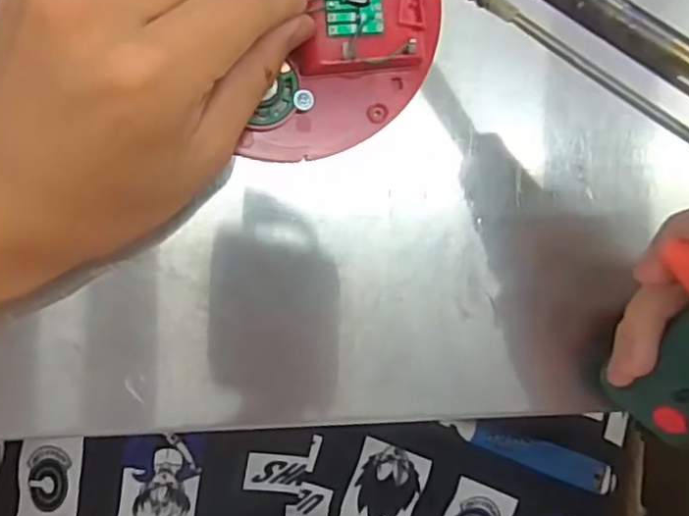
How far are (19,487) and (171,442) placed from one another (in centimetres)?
8.3

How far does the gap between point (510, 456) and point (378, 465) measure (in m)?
0.081

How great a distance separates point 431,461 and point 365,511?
48 millimetres

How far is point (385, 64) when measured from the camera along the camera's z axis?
24.0 cm

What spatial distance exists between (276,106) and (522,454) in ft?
0.906

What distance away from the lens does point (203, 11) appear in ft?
0.563

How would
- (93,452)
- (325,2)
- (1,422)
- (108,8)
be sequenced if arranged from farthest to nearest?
(93,452), (1,422), (325,2), (108,8)

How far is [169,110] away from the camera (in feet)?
0.559

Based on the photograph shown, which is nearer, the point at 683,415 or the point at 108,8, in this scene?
the point at 108,8

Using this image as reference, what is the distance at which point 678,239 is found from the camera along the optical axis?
0.225 meters

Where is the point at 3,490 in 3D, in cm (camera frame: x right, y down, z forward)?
(-18.7, 12.4, 36.4)

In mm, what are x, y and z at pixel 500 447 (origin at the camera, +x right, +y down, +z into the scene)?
(92, 111, 409)

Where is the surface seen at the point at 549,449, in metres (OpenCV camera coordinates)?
(0.123, 0.114, 0.417)

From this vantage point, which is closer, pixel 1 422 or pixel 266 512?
pixel 1 422

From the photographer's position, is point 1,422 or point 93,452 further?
point 93,452

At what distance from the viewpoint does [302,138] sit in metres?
0.250

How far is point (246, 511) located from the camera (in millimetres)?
378

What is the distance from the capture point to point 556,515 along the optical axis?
426 millimetres

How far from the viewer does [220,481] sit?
37.7 cm

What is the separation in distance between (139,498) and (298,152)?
22.5cm

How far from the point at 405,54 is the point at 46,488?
0.294 metres

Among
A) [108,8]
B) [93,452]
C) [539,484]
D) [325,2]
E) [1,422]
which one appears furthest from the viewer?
[539,484]

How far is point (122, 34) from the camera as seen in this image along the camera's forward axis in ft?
0.527
